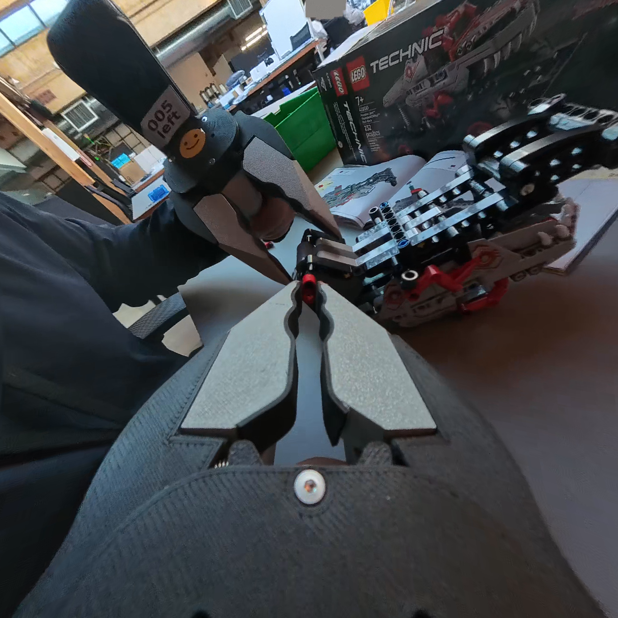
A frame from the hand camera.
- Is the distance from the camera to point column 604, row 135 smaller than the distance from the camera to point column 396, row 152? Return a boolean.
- true
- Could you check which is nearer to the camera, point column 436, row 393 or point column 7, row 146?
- point column 436, row 393
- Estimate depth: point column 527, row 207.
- ~13 cm
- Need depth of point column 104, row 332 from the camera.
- ~28 cm
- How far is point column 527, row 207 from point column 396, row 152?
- ~29 cm
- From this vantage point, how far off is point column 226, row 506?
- ~5 cm
